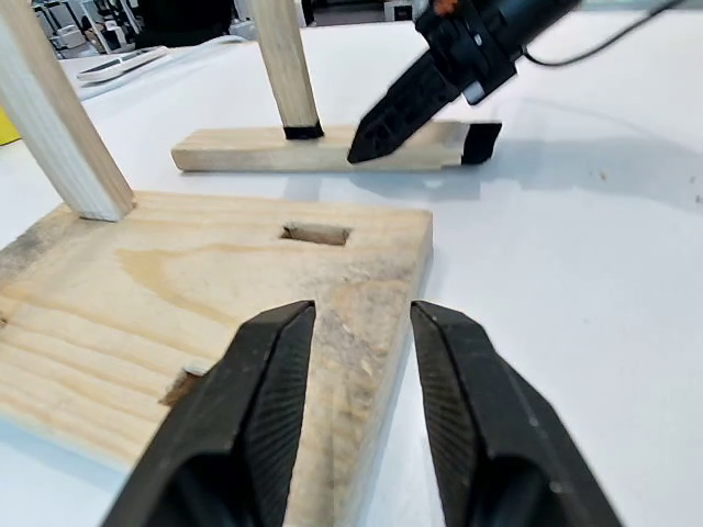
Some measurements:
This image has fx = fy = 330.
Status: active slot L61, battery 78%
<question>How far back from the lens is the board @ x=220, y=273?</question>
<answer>Approximately 158 mm.</answer>
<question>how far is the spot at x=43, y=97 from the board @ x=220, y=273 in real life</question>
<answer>Roughly 119 mm in a straight line.</answer>
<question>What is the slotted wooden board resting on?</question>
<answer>The slotted wooden board is on a white table.</answer>
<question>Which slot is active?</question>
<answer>Slot L61</answer>
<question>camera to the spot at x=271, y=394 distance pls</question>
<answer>63 mm or so.</answer>
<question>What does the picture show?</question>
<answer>A robot's black gripper jaws are over a wooden board with slots on a white table, with more wooden pieces and another black gripper behind it.</answer>
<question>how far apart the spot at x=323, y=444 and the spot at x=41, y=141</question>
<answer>Roughly 208 mm.</answer>
